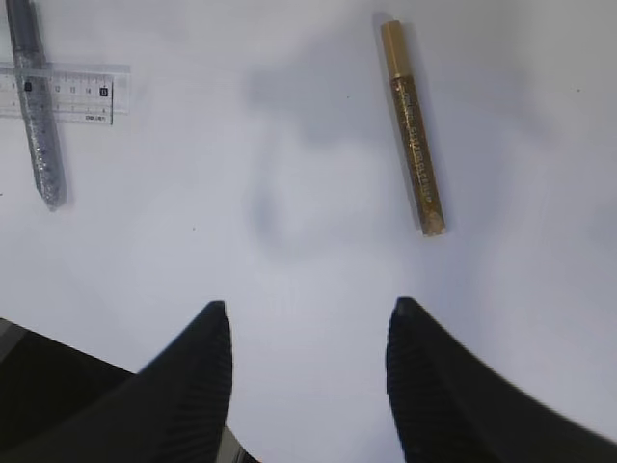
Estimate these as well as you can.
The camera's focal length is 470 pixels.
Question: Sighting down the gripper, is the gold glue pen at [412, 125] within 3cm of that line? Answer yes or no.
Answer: No

